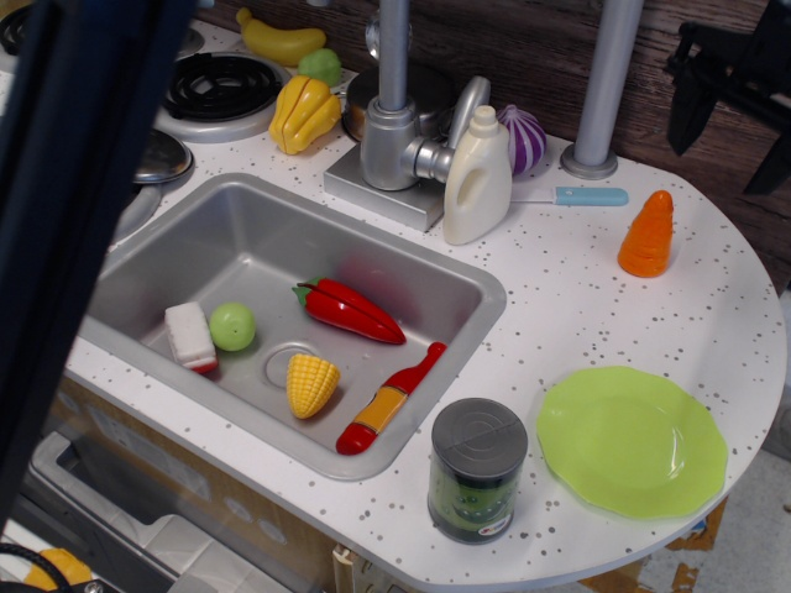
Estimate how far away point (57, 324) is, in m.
0.154
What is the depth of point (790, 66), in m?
0.361
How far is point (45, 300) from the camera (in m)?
0.149
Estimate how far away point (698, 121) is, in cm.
43.2
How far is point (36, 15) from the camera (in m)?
0.131
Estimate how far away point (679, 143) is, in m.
0.428
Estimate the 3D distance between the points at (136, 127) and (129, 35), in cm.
1.8
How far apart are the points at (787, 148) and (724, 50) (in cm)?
6.0
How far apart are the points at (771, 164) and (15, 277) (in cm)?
37.5
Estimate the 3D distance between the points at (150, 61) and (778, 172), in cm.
35.7
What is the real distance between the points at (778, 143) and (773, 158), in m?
0.009
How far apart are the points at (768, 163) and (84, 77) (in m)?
0.366
